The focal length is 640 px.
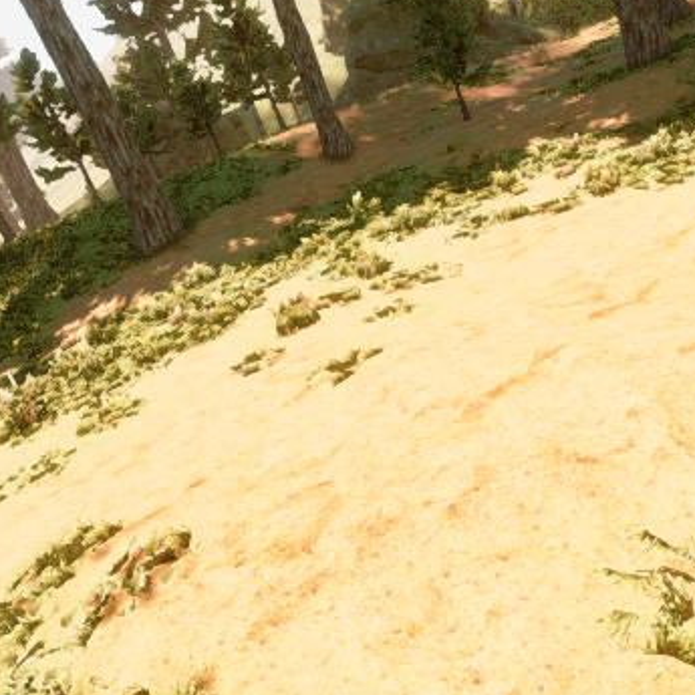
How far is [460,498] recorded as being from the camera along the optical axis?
13.0 feet

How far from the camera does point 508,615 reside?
3.13m

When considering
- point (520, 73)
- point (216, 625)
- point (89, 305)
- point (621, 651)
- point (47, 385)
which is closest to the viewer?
point (621, 651)

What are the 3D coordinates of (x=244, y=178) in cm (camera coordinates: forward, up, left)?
(1847, 501, 302)

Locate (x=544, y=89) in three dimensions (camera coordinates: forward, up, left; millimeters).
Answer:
(17516, 7227, -5485)

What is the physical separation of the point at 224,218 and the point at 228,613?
44.4ft

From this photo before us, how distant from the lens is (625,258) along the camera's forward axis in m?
7.56

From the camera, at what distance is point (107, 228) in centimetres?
1837

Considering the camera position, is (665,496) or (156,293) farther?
(156,293)

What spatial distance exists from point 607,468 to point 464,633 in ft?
4.42

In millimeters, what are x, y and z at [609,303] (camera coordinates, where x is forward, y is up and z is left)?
(6565, 474, -2643)

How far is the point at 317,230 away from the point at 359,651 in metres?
11.0

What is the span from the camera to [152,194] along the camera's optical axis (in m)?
15.9

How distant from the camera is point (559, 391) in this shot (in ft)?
15.4

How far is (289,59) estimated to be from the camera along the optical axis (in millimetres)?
24711

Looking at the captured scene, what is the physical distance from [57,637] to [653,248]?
23.0ft

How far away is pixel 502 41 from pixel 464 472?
26.0 m

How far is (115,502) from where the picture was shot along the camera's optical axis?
5.89m

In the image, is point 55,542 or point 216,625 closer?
point 216,625

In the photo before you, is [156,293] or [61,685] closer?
[61,685]

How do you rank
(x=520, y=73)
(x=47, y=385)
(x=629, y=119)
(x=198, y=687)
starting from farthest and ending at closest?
(x=520, y=73)
(x=629, y=119)
(x=47, y=385)
(x=198, y=687)

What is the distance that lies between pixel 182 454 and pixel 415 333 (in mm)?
2668

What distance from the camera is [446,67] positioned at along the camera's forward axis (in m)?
15.9
